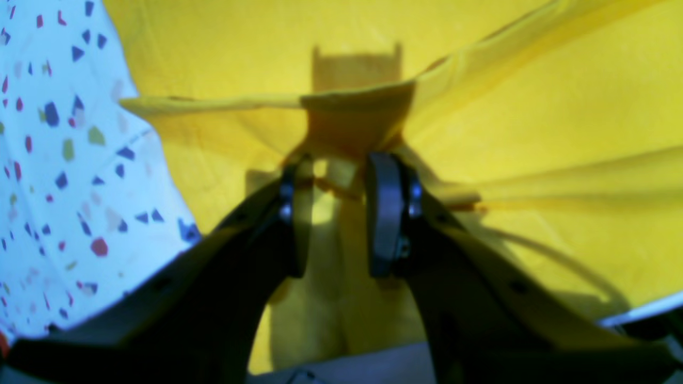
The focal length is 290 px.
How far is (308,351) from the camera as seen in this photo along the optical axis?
142 millimetres

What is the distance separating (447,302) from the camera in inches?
2.98

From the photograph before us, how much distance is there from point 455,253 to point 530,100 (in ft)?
0.213

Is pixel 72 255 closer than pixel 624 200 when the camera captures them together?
No

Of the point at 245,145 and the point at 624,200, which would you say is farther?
the point at 245,145

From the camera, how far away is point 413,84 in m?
0.101

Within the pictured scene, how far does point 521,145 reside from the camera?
103 millimetres

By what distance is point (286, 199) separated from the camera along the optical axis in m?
0.091

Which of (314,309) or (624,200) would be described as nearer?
(624,200)

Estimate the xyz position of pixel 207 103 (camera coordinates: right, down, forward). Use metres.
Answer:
(-0.062, -0.041, 0.129)

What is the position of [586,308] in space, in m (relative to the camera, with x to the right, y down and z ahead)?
(0.091, 0.043, 0.110)

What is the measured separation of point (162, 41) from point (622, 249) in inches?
8.11

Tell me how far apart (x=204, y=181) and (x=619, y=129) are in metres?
0.166

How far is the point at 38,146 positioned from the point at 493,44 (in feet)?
0.814

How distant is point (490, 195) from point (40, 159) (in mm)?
251

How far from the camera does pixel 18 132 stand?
0.572 ft

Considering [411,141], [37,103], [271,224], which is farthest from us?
[37,103]

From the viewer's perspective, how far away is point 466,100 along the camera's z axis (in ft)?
0.343

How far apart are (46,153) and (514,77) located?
0.250m

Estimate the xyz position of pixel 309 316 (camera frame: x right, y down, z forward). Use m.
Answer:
(-0.018, 0.058, 0.138)

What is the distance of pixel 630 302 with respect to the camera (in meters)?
0.105

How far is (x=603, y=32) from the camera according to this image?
0.288ft

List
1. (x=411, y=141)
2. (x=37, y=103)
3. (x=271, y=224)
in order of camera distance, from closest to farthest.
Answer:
(x=271, y=224) → (x=411, y=141) → (x=37, y=103)
